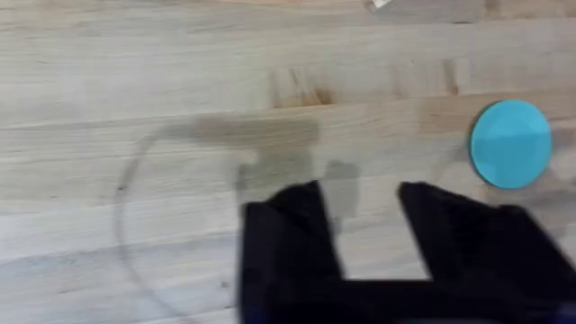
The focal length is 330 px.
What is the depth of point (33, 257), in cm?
35.5
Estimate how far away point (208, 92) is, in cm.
37.5
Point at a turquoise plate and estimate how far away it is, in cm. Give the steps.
Pixel: (510, 138)
Edges: (510, 100), (510, 188)
Apparent size = 188 − 100 = 88 px
Physical size ≈ 11.4 cm
Depth = focal length × physical size ÷ apparent size = 330 × 11.4 ÷ 88 = 42.8 cm
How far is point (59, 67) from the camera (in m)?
0.353
